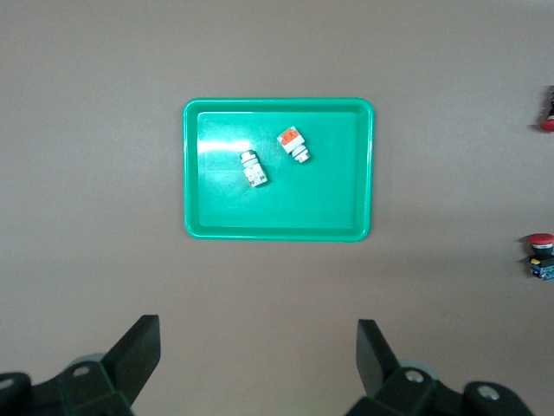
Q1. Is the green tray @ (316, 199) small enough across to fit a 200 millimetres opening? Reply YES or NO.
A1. NO.

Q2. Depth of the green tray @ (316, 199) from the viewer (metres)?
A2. Approx. 0.626 metres.

